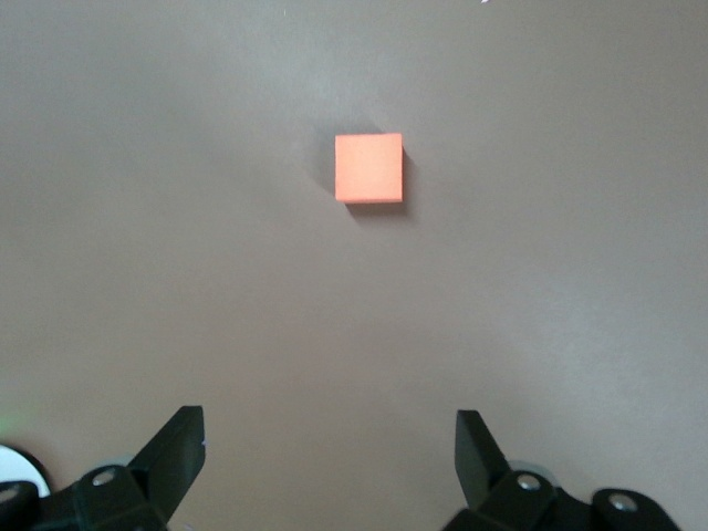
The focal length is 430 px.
lateral correction for the loose orange block near (x=370, y=168): right
end effector approach offset of the loose orange block near (x=370, y=168): 248mm
EE-frame vertical error the loose orange block near (x=370, y=168): 136mm up
